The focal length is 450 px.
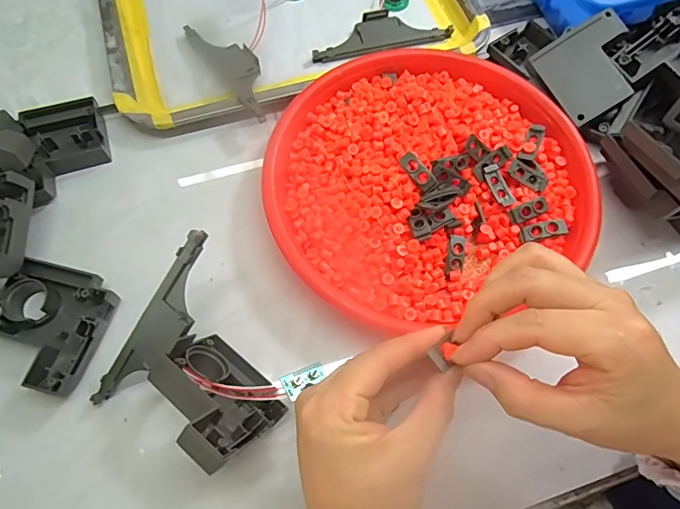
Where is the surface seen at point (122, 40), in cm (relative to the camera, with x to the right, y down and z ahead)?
(-20.3, -20.0, 41.8)

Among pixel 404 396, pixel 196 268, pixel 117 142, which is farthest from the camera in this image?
pixel 117 142

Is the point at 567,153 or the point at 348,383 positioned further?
the point at 567,153

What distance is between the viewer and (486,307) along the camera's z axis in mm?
210

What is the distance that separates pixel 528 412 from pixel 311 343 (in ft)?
0.552

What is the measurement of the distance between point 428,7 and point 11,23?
41.2 cm

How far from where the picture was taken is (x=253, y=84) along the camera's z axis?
409 mm

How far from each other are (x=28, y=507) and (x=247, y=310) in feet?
0.606

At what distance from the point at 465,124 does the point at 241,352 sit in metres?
0.255

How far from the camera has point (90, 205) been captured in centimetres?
36.4

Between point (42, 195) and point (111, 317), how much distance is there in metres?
0.114

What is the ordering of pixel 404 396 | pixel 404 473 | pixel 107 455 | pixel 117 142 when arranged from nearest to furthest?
pixel 404 473, pixel 404 396, pixel 107 455, pixel 117 142

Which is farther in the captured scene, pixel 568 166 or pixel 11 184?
pixel 568 166

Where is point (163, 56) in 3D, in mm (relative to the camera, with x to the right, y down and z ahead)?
(-166, -186, 421)

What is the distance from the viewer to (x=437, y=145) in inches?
14.12

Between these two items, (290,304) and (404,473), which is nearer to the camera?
(404,473)

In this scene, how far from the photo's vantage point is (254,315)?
33.3 cm

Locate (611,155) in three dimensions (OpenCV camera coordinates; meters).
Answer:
(0.214, -0.078, 0.353)

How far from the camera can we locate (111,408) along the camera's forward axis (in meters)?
0.305

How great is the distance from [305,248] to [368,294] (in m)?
0.065

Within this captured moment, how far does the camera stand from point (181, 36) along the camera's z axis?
42.8cm

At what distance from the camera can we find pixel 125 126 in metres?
0.397

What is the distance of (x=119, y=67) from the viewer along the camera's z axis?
0.399m
